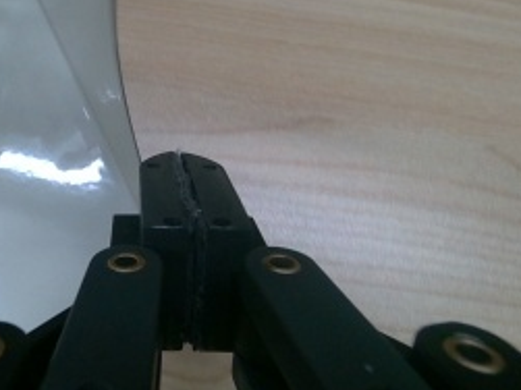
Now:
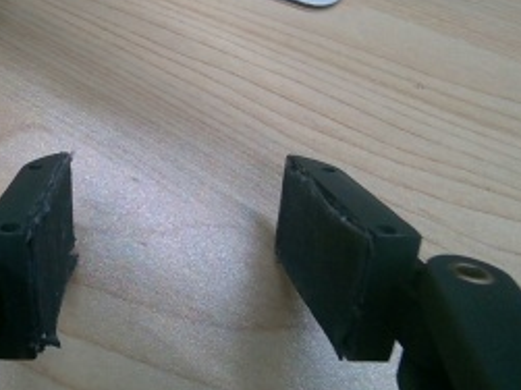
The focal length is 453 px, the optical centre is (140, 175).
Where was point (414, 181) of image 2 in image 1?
[57, 250]
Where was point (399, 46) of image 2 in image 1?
[51, 104]
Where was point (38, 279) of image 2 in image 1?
on the gripper
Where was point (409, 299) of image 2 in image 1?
on the gripper
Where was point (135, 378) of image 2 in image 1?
out of view
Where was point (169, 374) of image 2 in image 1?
out of view
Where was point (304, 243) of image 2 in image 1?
on the gripper
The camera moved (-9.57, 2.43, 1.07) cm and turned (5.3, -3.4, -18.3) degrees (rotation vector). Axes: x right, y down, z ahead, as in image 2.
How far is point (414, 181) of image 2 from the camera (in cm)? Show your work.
In image 1: (57, 250)
Lens distortion: small
With the camera's turn undone = (57, 250) rotated by (-5.3, 3.4, 18.3) degrees = (57, 266)
Shift in x = 57 - 414 = -357 px
Pixels from centre = 57 - 140 = -83 px
Depth = (focal length * move right - pixels from centre * move ahead) / shift = (453 * (-9.57) - (-83) * 1.07) / (-357) = (-4335.21 - (-88.81)) / (-357) = -4246.4 / (-357) = 11.9 cm
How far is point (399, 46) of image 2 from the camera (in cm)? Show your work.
In image 1: (51, 104)
Lens distortion: small
With the camera's turn undone = (51, 104) rotated by (-5.3, 3.4, 18.3) degrees = (99, 127)
Shift in x = 99 - 399 = -300 px
Pixels from centre = 99 - 140 = -41 px
Depth = (focal length * move right - pixels from centre * move ahead) / shift = (453 * (-9.57) - (-41) * 1.07) / (-300) = (-4335.21 - (-43.87)) / (-300) = -4291.34 / (-300) = 14.3 cm
